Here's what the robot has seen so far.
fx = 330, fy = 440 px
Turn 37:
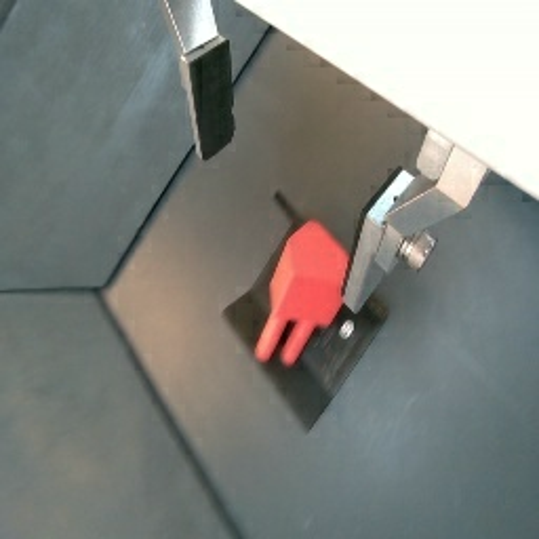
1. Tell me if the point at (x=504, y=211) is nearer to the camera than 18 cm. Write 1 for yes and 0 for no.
0
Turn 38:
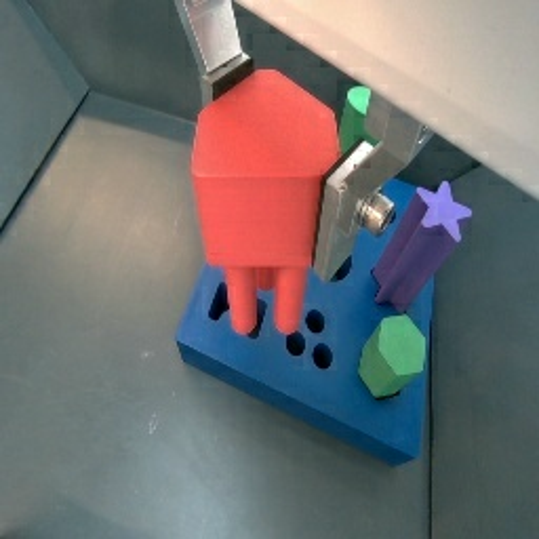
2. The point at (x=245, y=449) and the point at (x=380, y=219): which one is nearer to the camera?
the point at (x=380, y=219)
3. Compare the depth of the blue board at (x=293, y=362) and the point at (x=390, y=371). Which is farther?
the blue board at (x=293, y=362)
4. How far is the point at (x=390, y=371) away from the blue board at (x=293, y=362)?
8.5 cm
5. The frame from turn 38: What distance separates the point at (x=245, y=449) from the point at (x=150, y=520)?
9.5 cm
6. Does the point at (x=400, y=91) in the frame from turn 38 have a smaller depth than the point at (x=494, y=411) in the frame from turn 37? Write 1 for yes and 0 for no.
1
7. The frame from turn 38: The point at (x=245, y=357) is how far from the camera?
30.2 cm
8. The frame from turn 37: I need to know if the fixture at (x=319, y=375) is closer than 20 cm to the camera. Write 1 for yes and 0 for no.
0
